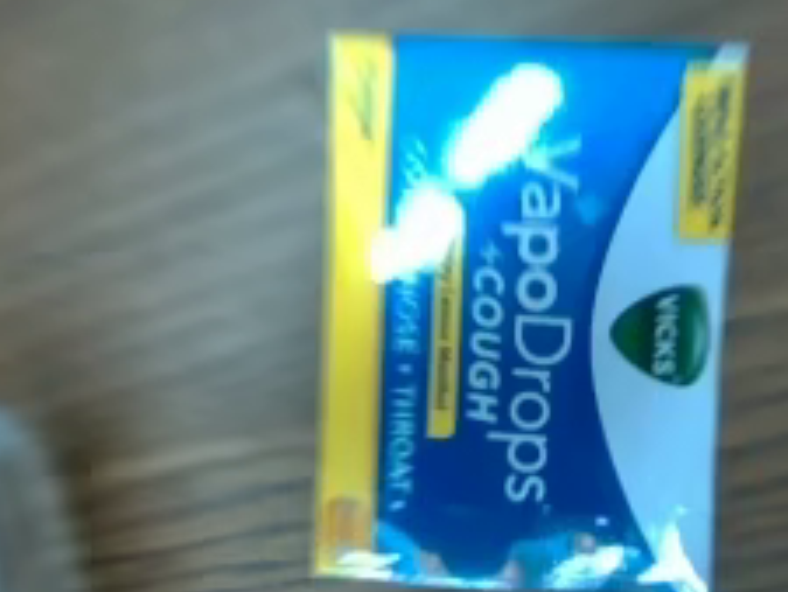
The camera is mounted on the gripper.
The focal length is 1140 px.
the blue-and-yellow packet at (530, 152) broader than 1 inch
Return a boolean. true
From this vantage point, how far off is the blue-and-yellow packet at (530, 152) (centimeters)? From the lens, the blue-and-yellow packet at (530, 152) is about 22.4 centimeters away.
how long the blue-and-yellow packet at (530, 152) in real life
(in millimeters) Tip to tip, the blue-and-yellow packet at (530, 152) measures about 109 millimeters.
